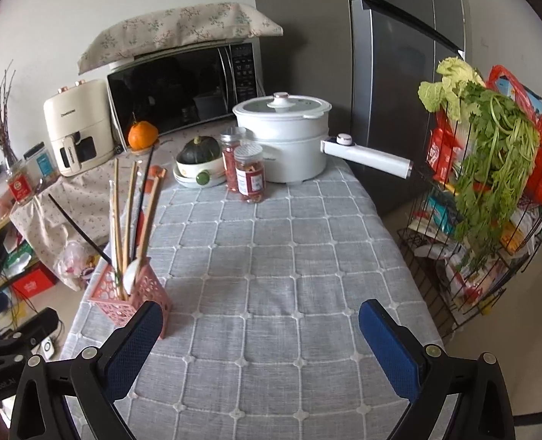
- Need the farther of the spot at pixel (x=341, y=188) and the spot at pixel (x=357, y=284) from the camera.
- the spot at pixel (x=341, y=188)
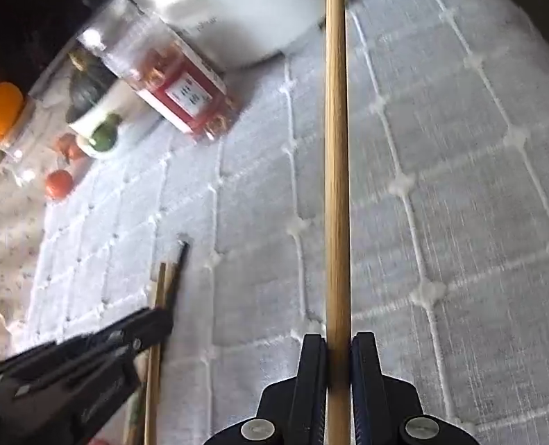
- Need the farther of the spot at pixel (x=433, y=97) and the spot at pixel (x=82, y=298) from the camera.
- the spot at pixel (x=82, y=298)
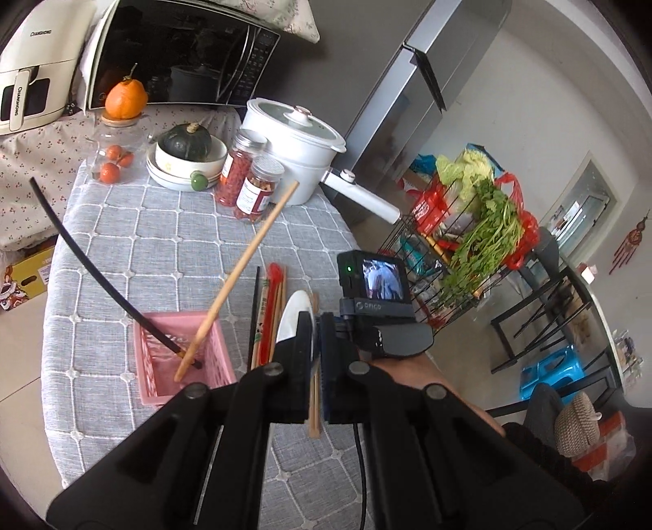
- Need the farther of the spot at pixel (x=146, y=261) and the spot at pixel (x=243, y=81) from the camera.
- the spot at pixel (x=243, y=81)
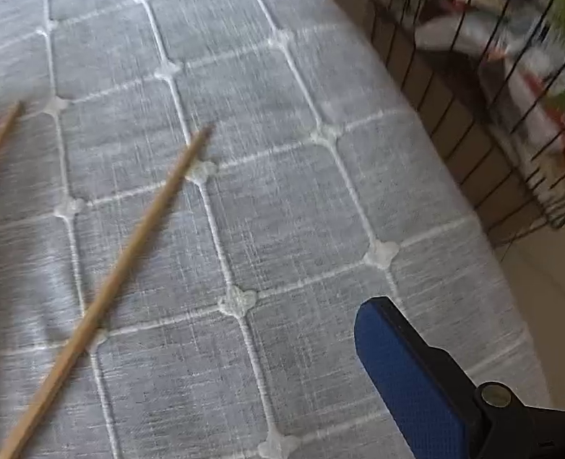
- Need the farther of the spot at pixel (x=397, y=296) and the spot at pixel (x=331, y=78) from the camera.
- the spot at pixel (x=331, y=78)
